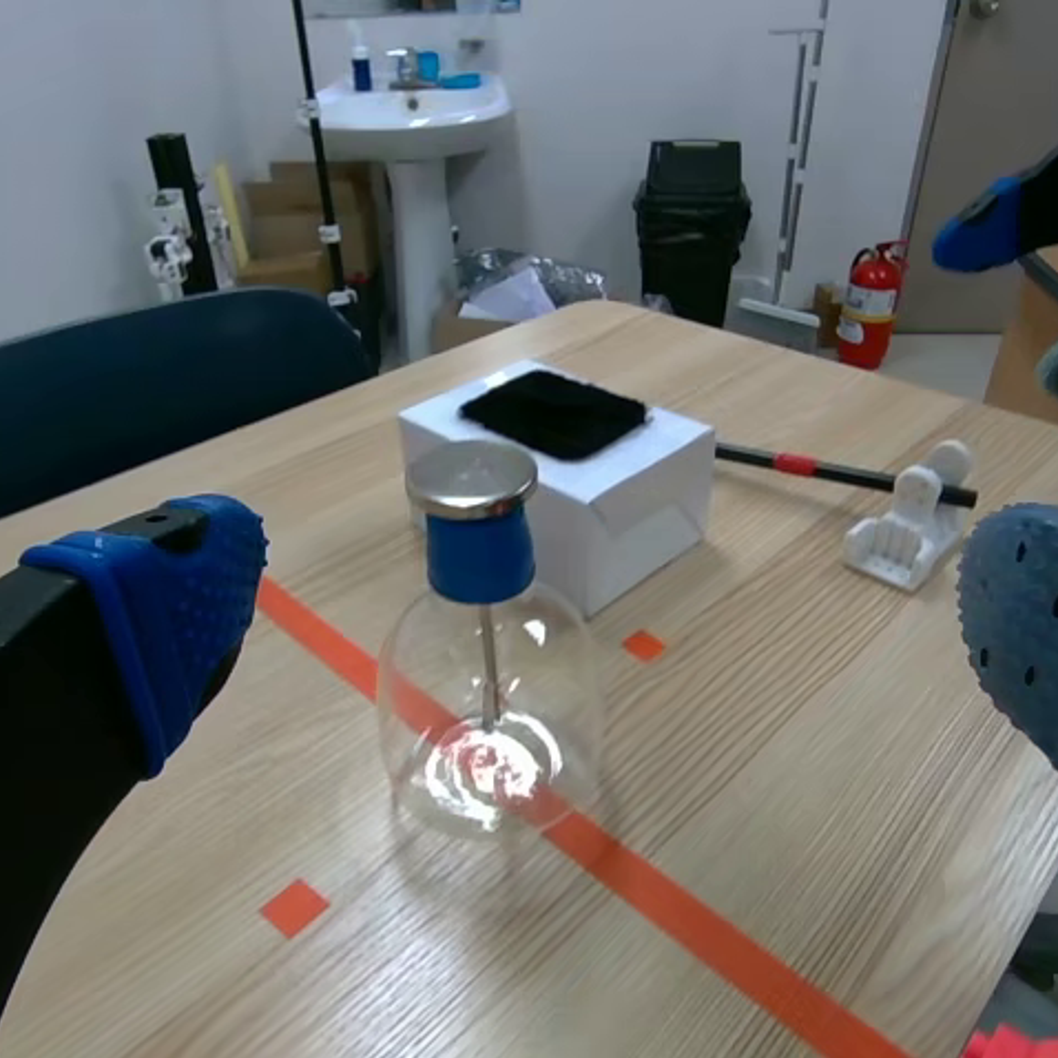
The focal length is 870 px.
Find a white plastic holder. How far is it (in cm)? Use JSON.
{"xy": [897, 547], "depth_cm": 51.0}
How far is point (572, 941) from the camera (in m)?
0.324
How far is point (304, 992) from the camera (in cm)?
30.8
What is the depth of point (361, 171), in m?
2.443
